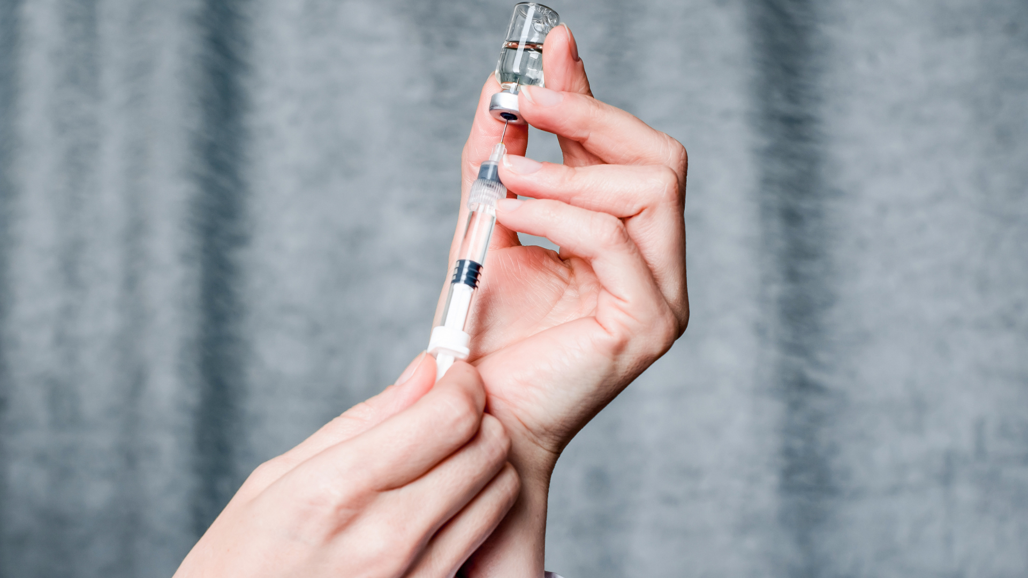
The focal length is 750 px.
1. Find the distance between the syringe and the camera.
Around 27.2 cm.
